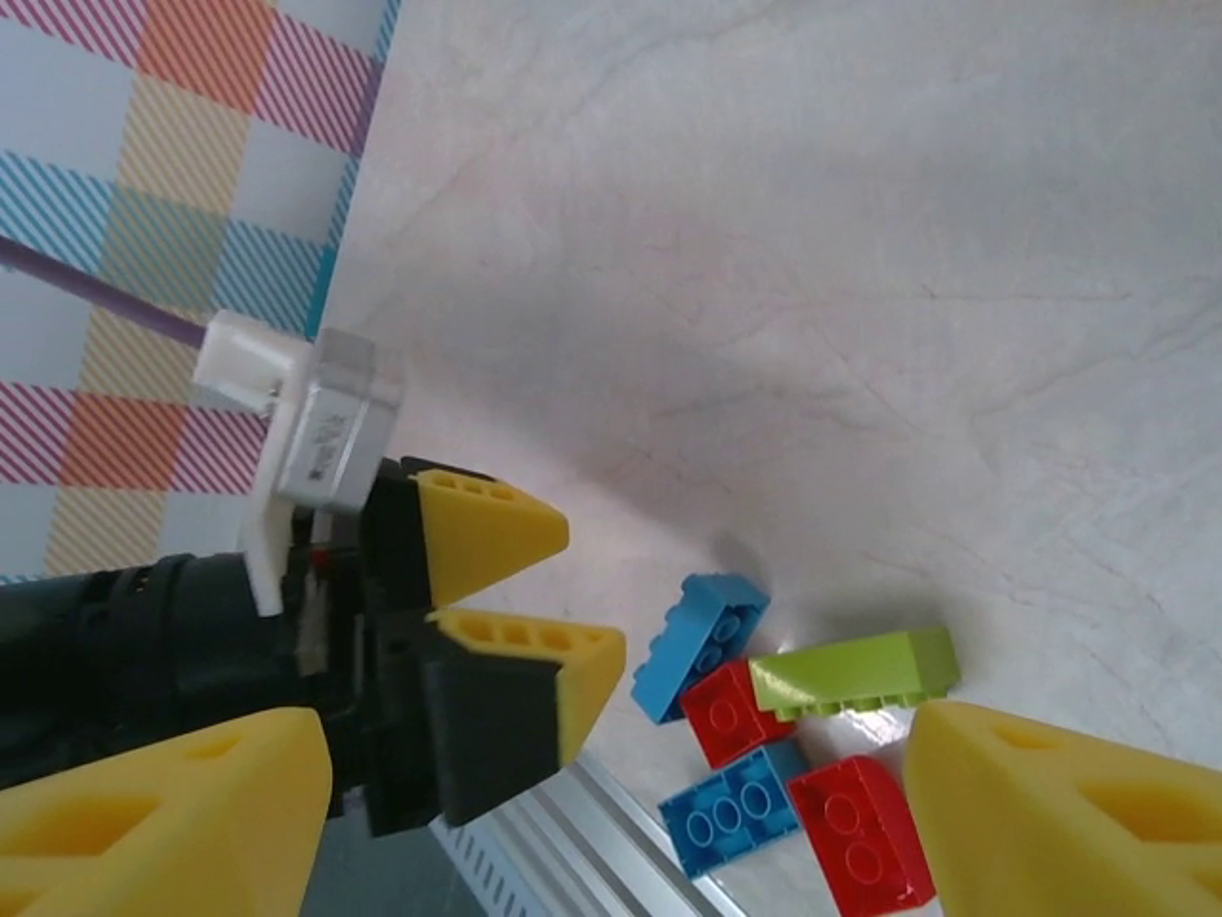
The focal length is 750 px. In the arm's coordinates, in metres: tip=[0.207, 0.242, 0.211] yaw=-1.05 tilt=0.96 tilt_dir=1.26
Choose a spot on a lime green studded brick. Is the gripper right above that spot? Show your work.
Lime green studded brick: at (905, 667)
Spot straight below the gripper: (1059, 655)
Error right in the image ≈ -0.036 m
Error up in the image ≈ -0.003 m
Image right, in the arm's axes = (cos(yaw), sin(yaw)) = (cos(-1.05), sin(-1.05)) = (0.498, -0.867)
Image up, in the arm's axes = (-sin(yaw), cos(yaw)) = (0.867, 0.498)
Move = error right × image right + error up × image up = -0.036 × (0.498, -0.867) + (-0.003) × (0.867, 0.498) = (-0.021, 0.030) m
New position = tip + move = (0.207, 0.242) + (-0.021, 0.030) = (0.186, 0.272) m
Distance to move = √((-0.021)² + 0.030²) = 0.037 m
Lined up (within 0.02 m)? 0.037 ≥ 0.02, so no
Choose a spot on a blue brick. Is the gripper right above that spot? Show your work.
Blue brick: at (711, 625)
Spot straight below the gripper: (1059, 655)
Error right in the image ≈ -0.114 m
Error up in the image ≈ 0.009 m
Image right, in the arm's axes = (cos(yaw), sin(yaw)) = (cos(-1.05), sin(-1.05)) = (0.498, -0.867)
Image up, in the arm's axes = (-sin(yaw), cos(yaw)) = (0.867, 0.498)
Move = error right × image right + error up × image up = -0.114 × (0.498, -0.867) + 0.009 × (0.867, 0.498) = (-0.049, 0.103) m
New position = tip + move = (0.207, 0.242) + (-0.049, 0.103) = (0.158, 0.345) m
Distance to move = √((-0.049)² + 0.103²) = 0.114 m
Lined up (within 0.02 m)? 0.114 ≥ 0.02, so no
